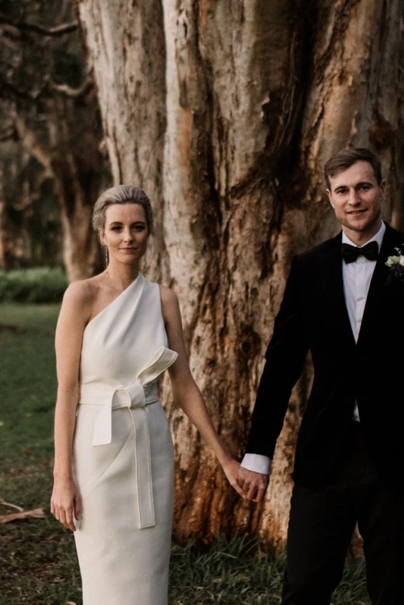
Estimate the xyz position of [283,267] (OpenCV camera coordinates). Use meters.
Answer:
(0.46, -0.20, 5.29)

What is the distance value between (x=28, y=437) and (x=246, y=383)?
430 cm

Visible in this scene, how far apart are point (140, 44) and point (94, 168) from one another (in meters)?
15.9

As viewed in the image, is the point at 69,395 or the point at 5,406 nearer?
the point at 69,395

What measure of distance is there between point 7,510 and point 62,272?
2321 centimetres

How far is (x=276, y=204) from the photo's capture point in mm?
5278

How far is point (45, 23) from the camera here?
74.8 ft

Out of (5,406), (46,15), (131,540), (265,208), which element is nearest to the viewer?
(131,540)

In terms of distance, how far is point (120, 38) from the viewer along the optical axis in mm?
5928

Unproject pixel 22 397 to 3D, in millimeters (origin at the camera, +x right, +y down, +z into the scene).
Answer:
(-2164, 1144, 11320)

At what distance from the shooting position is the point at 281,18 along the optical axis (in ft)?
16.6

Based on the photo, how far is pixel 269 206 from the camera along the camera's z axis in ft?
17.3

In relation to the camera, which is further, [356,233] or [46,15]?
[46,15]

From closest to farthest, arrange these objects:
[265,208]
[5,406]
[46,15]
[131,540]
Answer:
[131,540]
[265,208]
[5,406]
[46,15]

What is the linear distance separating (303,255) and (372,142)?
192 cm

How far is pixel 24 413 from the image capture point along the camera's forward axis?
1036 centimetres

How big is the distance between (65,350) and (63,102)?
729 inches

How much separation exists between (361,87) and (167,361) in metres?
2.32

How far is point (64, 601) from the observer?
205 inches

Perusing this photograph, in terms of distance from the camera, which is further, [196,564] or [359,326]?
[196,564]

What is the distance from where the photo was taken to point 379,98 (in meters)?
5.29

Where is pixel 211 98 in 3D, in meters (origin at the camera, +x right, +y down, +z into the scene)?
(0.05, -1.15, 5.27)

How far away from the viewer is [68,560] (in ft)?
19.0
